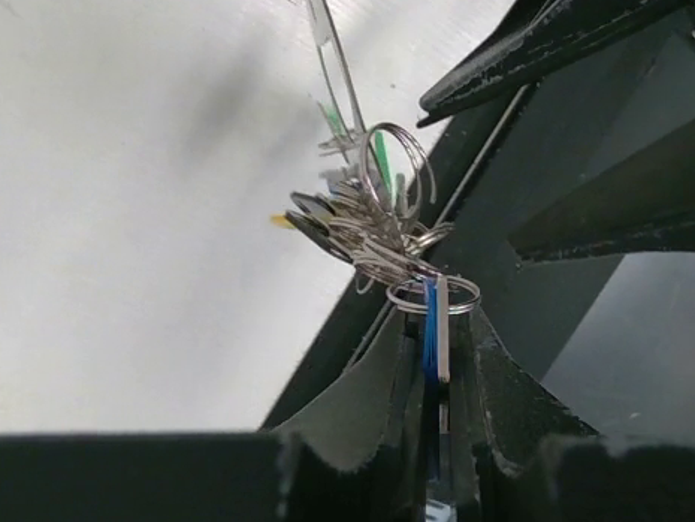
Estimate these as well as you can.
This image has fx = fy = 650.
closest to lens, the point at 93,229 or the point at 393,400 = The point at 393,400.
